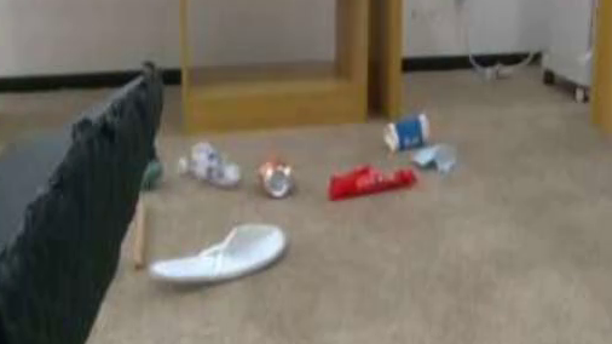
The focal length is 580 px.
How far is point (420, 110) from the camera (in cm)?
200.4
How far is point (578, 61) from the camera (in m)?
2.159
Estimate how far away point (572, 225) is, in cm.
126.2
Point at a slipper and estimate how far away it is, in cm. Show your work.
Pixel: (250, 247)
Edges: (169, 282), (283, 234)
Size in pixels = sqrt((283 - 169)^2 + (282 - 234)^2) = 124 px
Actual size ≈ 22.4 cm
Distance from the camera = focal length * actual size / size in pixels = 580 * 22.4 / 124 = 104.8 cm
